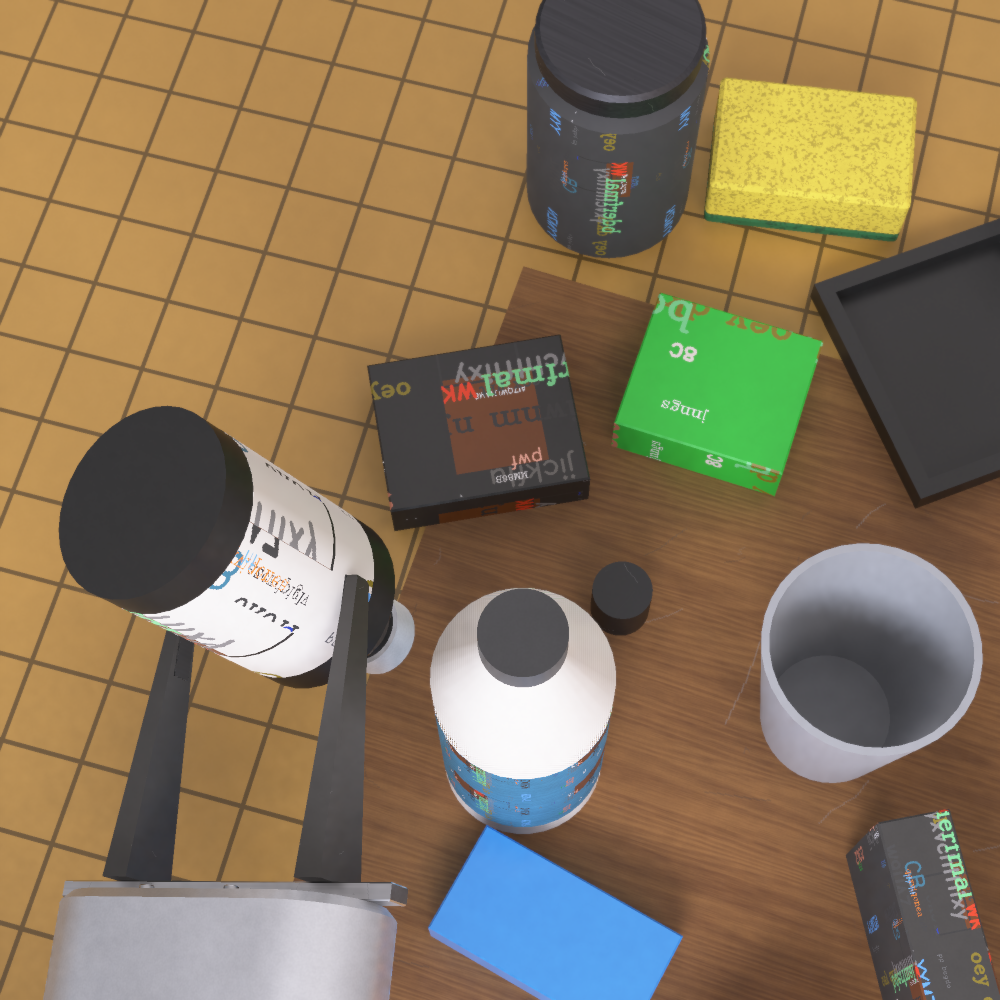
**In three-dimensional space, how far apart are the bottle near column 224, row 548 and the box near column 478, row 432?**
approx 225 mm

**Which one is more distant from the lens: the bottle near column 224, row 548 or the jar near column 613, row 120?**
Looks like the jar.

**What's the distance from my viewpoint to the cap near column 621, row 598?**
It's 759 mm away.

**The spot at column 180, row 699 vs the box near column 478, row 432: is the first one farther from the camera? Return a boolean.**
false

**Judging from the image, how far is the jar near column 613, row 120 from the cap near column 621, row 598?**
Estimated: 194 mm.

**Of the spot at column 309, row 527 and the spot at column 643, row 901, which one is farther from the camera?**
The spot at column 643, row 901 is further.

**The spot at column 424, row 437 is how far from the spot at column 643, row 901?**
Just about 214 mm.

